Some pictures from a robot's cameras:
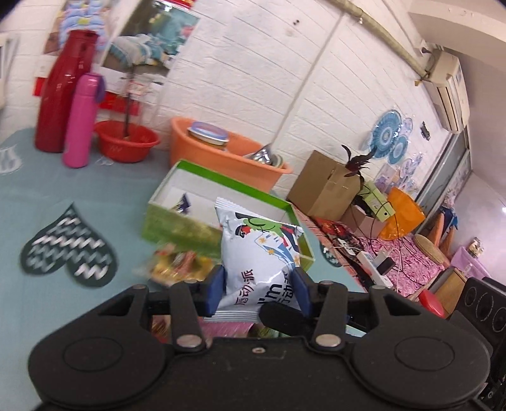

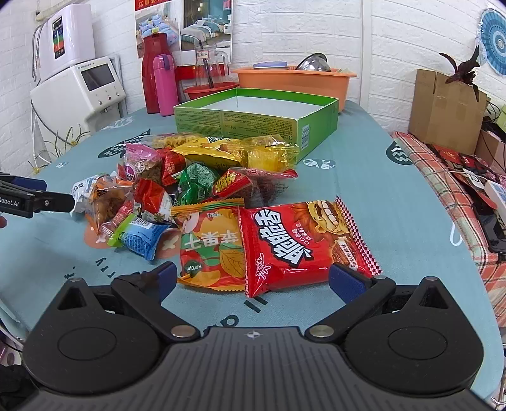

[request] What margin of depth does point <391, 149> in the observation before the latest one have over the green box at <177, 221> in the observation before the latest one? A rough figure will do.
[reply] ~0.91 meters
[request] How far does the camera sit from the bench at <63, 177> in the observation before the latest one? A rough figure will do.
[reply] ~0.33 meters
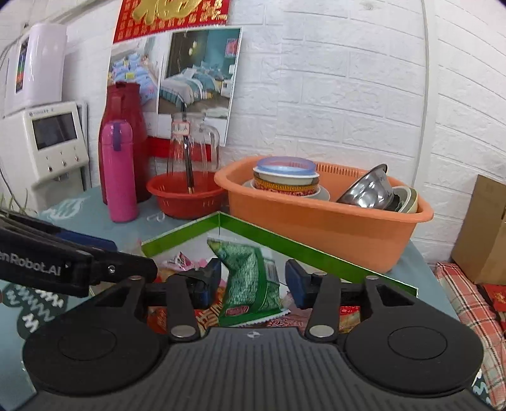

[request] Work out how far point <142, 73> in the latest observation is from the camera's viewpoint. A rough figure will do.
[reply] ~0.49 meters
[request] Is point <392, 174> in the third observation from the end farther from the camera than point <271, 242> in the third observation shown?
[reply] yes
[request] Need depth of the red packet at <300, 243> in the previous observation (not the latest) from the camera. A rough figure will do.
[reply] ~0.18 meters
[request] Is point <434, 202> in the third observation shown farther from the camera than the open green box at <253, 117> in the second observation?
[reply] yes
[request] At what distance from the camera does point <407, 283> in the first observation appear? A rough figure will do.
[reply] ~0.91 meters
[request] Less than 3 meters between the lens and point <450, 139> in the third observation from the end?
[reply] yes
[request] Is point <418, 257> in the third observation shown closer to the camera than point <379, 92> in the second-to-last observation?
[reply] yes
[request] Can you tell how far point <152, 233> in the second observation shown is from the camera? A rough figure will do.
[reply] ~0.21 meters
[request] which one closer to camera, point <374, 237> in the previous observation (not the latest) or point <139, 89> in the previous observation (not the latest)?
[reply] point <374, 237> in the previous observation (not the latest)
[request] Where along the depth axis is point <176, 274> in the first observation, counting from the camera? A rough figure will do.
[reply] ~0.25 meters
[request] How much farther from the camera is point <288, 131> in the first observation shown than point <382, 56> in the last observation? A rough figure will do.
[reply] 0.46 meters
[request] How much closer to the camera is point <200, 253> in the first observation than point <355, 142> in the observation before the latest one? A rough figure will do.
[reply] 0.06 meters
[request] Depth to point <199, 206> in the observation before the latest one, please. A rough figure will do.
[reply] ~0.22 meters
